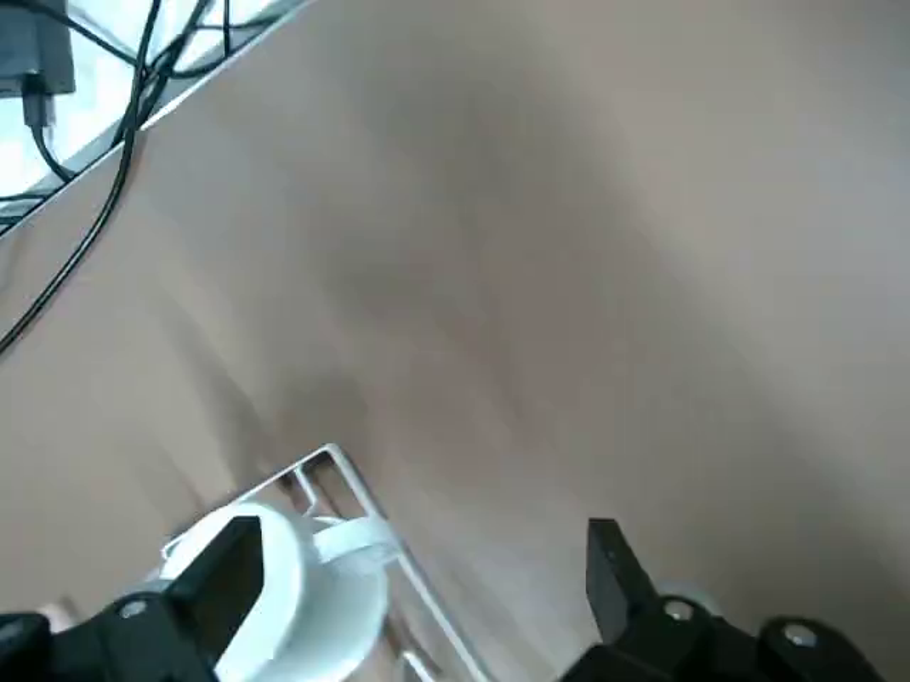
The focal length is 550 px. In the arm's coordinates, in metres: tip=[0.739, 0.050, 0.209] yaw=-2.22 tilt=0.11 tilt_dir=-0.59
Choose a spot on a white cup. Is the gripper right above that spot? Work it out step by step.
White cup: at (317, 560)
Spot straight below the gripper: (452, 421)
Error right in the image ~ -0.047 m
Error up in the image ~ -0.032 m
Image right, in the arm's axes = (cos(yaw), sin(yaw)) = (cos(-2.22), sin(-2.22)) = (-0.605, -0.797)
Image up, in the arm's axes = (-sin(yaw), cos(yaw)) = (0.797, -0.605)
Move = error right * image right + error up * image up = -0.047 * (-0.605, -0.797) + (-0.032) * (0.797, -0.605) = (0.003, 0.057) m
Goal = tip + move = (0.739, 0.050) + (0.003, 0.057) = (0.742, 0.107) m
Distance to move = sqrt(0.003**2 + 0.057**2) = 0.057 m
Lined up (within 0.02 m)? 0.057 >= 0.02, so no
